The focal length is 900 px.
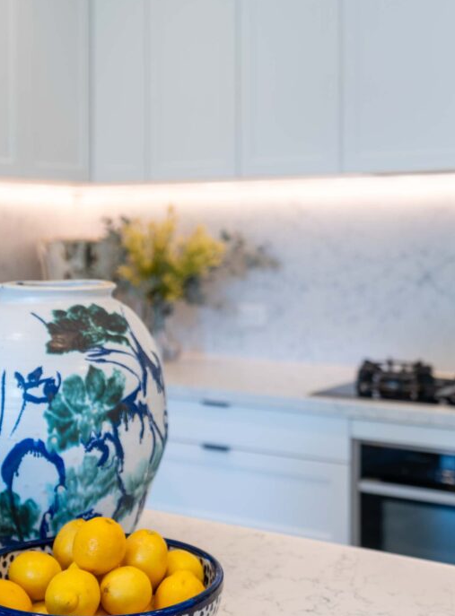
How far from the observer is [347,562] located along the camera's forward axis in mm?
1222

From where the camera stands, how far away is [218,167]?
3056 mm

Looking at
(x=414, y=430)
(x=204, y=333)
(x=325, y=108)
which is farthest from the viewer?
(x=204, y=333)

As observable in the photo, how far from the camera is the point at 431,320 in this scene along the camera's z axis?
301 centimetres

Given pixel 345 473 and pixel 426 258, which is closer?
pixel 345 473

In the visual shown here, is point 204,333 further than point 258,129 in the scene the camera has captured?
Yes

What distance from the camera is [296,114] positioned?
2.90 meters

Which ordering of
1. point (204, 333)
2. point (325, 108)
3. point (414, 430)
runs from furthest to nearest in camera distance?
1. point (204, 333)
2. point (325, 108)
3. point (414, 430)

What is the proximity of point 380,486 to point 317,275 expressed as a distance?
980 millimetres

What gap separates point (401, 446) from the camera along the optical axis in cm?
243

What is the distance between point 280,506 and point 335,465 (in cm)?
25

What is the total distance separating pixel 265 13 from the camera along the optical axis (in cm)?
294

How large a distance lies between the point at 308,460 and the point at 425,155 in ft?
3.14

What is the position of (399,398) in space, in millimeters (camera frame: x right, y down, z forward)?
(480, 253, 2512)

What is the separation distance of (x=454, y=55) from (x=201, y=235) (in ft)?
3.42

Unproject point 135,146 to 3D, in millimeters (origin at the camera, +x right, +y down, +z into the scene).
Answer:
(-329, -578, 3233)

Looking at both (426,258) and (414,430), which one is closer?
(414,430)

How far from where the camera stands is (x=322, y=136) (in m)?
2.85

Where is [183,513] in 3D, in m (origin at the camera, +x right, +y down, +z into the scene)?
(-0.14, 0.65, 2.81)

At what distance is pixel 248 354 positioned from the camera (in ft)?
11.1

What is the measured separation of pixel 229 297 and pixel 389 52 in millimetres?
1105

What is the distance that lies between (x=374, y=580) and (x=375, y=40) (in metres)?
1.99

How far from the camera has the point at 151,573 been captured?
0.87 metres
